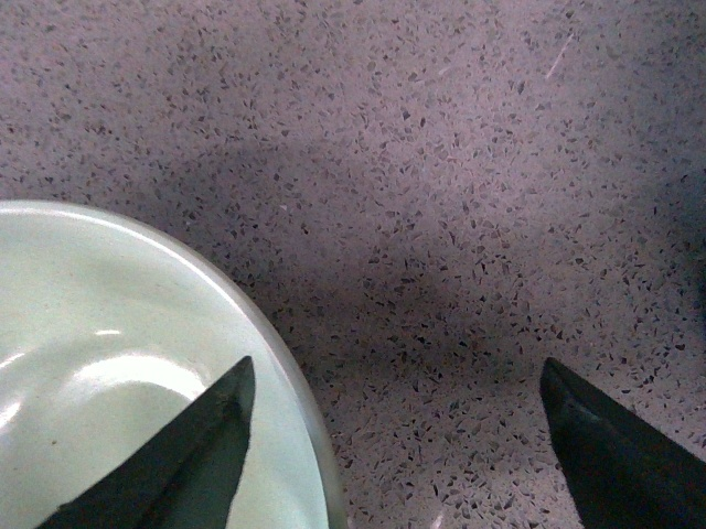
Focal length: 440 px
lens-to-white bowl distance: 123 mm
